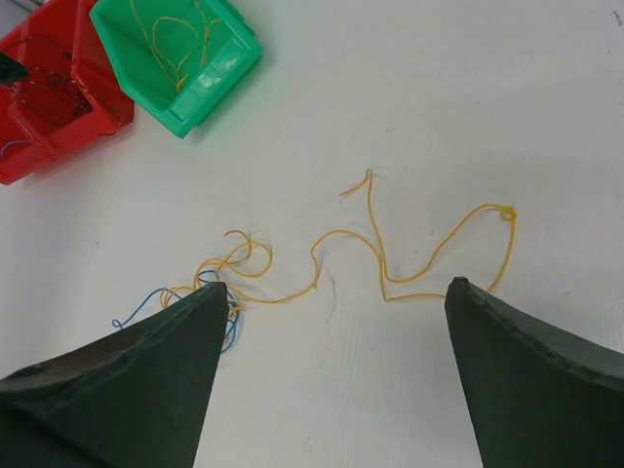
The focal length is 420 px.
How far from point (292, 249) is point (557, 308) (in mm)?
200

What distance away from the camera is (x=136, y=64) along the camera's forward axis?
1.487 ft

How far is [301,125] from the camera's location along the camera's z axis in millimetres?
379

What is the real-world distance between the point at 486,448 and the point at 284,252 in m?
0.263

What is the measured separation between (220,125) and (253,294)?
183 mm

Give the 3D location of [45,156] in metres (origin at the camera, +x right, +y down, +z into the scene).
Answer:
(-0.338, -0.098, 0.547)

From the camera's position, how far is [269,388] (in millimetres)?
335

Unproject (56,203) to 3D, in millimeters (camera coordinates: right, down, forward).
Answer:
(-335, -41, 563)

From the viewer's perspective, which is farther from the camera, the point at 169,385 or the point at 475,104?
the point at 475,104

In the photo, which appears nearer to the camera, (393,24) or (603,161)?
(603,161)

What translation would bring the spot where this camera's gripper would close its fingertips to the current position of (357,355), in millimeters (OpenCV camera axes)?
(26, 71, 154)

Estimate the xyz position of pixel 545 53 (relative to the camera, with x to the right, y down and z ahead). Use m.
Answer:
(0.161, -0.126, 0.281)

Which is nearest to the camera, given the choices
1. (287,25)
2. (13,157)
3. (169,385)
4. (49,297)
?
(169,385)

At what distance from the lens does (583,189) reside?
0.820 ft

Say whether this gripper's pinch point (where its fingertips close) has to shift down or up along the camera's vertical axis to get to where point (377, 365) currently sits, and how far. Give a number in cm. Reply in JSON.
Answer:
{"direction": "down", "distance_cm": 7.5}

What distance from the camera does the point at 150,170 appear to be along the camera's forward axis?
18.77 inches

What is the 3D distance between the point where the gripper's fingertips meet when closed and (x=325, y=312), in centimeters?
18.1

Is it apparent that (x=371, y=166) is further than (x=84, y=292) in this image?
No

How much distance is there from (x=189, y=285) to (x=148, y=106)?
17.5 centimetres

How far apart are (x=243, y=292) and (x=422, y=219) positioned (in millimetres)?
168

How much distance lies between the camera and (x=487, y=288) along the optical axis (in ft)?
0.875

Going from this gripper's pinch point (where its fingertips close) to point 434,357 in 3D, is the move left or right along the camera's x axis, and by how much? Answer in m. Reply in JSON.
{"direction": "right", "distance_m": 0.075}

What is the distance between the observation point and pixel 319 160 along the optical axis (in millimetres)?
361

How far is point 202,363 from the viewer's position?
0.123m

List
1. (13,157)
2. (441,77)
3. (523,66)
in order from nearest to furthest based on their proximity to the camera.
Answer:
(523,66)
(441,77)
(13,157)

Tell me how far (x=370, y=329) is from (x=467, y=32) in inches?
9.34

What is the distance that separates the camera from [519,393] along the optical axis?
0.087 metres
